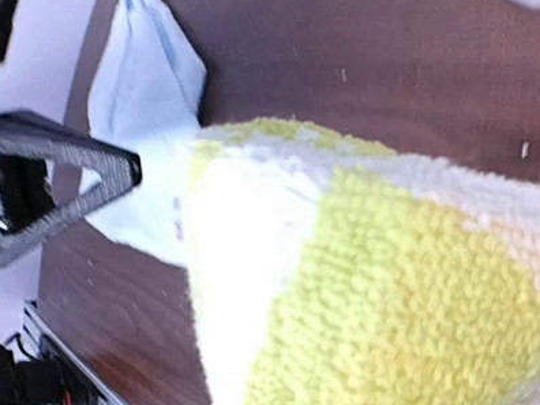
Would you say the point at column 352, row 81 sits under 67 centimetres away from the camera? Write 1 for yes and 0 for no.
1
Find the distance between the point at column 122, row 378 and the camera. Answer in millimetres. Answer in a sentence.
The distance from the camera to the point at column 122, row 378 is 445 millimetres.
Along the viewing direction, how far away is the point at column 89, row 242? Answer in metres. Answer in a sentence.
The point at column 89, row 242 has a depth from the camera of 0.533 metres.
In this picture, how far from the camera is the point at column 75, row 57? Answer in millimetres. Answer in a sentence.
The range from the camera to the point at column 75, row 57 is 718 millimetres.
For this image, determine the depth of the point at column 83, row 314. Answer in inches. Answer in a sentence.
The distance from the camera to the point at column 83, row 314 is 20.7 inches.
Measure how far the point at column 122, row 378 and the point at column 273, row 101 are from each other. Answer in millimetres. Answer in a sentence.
The actual distance between the point at column 122, row 378 and the point at column 273, row 101 is close to 320 millimetres.
